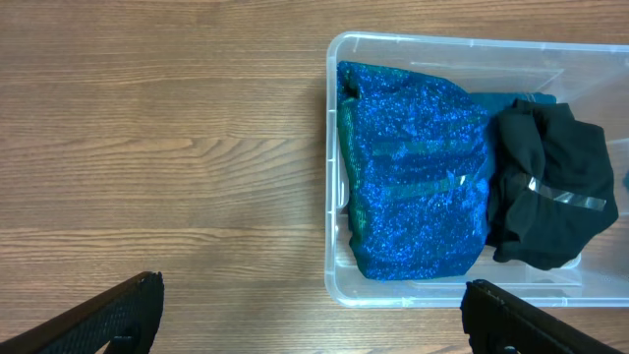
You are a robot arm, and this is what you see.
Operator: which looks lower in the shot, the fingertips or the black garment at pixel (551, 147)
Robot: The fingertips are lower in the shot.
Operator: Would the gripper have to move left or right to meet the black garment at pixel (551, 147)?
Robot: I'd say right.
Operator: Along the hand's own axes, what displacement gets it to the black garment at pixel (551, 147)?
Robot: It's 0.259 m right, 0.049 m down and 0.256 m forward in the gripper's frame.
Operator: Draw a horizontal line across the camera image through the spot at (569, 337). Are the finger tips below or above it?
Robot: The finger tips appear above the spot at (569, 337) in the camera image.
